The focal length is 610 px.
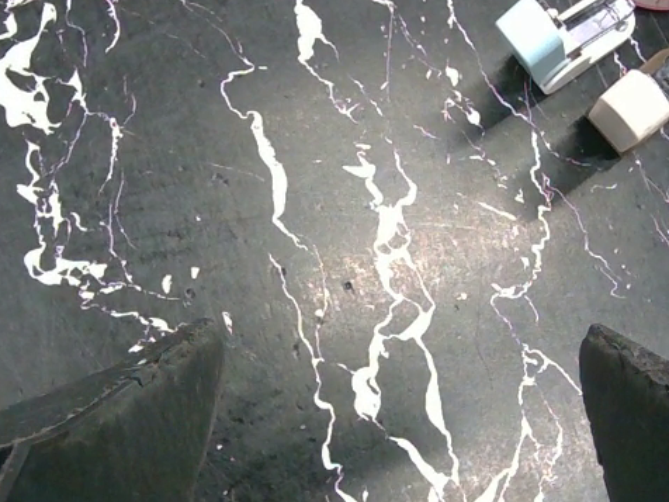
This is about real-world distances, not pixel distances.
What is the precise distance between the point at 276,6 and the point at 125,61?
0.070 meters

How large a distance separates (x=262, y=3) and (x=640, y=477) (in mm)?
250

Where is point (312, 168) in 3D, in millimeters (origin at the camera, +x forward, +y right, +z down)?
(267, -9, -36)

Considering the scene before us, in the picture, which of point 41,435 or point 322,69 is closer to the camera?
point 41,435

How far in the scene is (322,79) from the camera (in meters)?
0.275

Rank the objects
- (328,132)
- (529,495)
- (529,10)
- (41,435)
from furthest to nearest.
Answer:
1. (328,132)
2. (529,495)
3. (529,10)
4. (41,435)

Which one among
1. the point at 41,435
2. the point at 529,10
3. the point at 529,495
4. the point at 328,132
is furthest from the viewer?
the point at 328,132

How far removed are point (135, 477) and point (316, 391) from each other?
0.145 meters

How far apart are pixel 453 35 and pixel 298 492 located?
211 millimetres

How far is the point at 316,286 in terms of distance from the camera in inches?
10.09

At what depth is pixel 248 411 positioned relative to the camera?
246 mm

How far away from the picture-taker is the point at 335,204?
10.37 inches

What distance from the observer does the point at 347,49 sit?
278mm

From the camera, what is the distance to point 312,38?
0.914 feet

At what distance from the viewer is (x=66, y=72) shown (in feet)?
0.897

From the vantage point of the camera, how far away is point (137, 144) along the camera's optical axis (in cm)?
26.8

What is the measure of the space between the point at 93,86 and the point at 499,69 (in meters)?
0.179

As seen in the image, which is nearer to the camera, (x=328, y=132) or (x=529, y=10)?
(x=529, y=10)

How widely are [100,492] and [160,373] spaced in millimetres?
26

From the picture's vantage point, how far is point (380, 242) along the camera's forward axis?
10.24 inches

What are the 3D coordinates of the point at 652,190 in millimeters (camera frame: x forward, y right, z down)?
(266, 148, -28)

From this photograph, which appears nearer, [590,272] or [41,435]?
[41,435]

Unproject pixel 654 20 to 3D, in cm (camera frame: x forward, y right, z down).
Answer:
(28.4, 15.8, -11.4)
